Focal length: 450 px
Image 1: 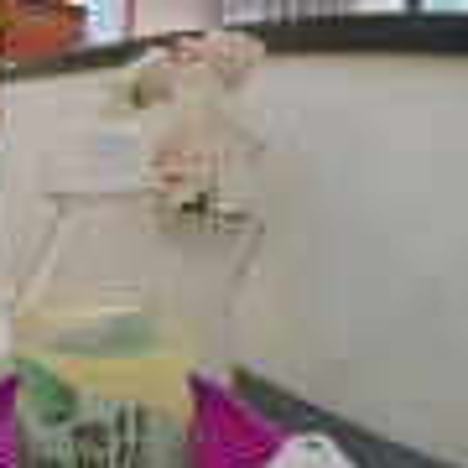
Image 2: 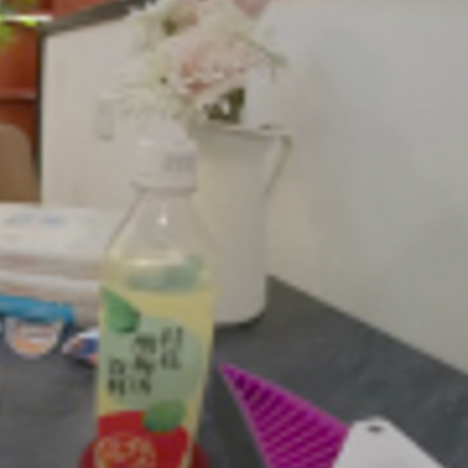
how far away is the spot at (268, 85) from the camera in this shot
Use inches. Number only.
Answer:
23.6
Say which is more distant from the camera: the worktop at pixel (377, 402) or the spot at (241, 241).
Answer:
spot at (241, 241)
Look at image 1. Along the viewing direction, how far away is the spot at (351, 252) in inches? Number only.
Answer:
18.6
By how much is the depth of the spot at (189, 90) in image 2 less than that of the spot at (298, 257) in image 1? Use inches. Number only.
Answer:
5.9
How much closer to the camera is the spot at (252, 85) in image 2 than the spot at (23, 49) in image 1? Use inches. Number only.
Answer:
59.5
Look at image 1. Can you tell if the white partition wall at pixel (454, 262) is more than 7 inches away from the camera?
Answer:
yes
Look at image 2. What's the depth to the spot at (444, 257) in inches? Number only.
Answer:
17.3
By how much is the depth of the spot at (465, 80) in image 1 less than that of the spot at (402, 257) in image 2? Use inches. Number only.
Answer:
4.0
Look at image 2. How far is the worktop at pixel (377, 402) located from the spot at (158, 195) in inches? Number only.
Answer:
11.4
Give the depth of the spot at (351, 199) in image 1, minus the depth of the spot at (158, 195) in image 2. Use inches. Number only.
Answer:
10.5
